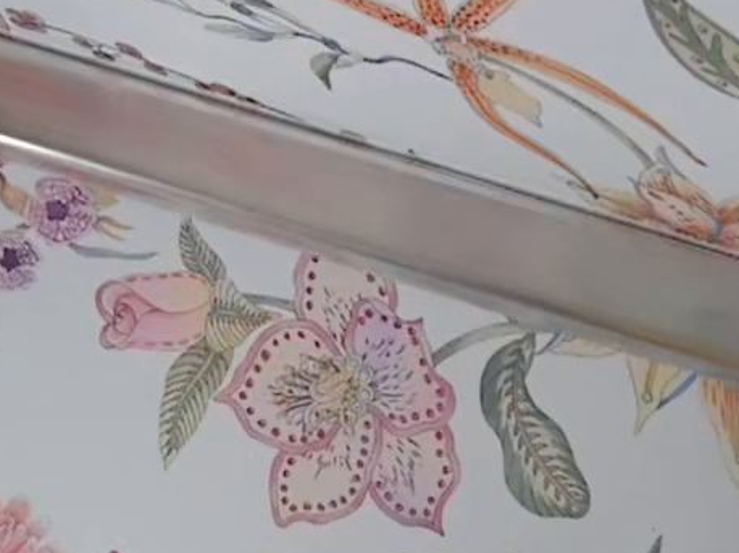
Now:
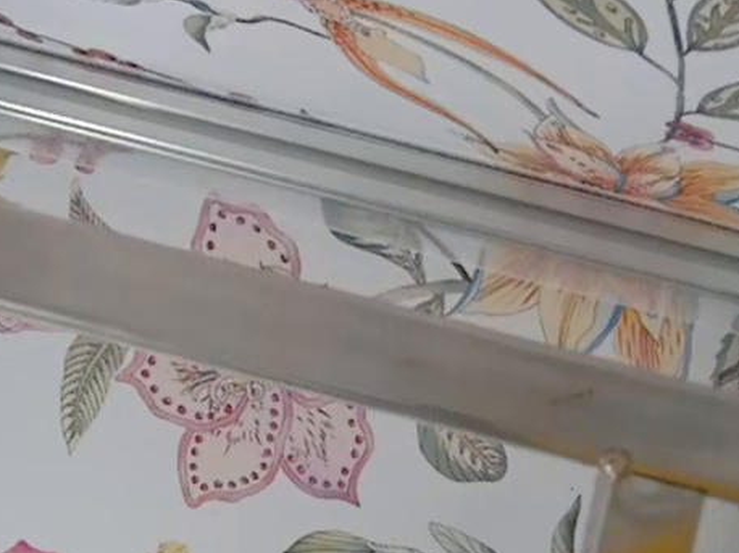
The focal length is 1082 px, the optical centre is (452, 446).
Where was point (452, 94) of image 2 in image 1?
[563, 139]
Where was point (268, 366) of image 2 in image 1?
[573, 314]
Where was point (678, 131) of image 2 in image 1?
out of view
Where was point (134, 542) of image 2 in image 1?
out of view
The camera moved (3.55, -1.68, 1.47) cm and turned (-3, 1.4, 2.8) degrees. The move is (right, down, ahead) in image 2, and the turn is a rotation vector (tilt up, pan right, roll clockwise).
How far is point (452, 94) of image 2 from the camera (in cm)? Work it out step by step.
In image 1: (563, 139)
Lens distortion: small, but non-square pixels can throw off triangulation
Depth by eye ≈ 52.5 cm
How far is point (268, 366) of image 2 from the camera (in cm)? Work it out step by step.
In image 1: (573, 314)
Lens distortion: small, but non-square pixels can throw off triangulation
Depth by eye ≈ 13.6 cm
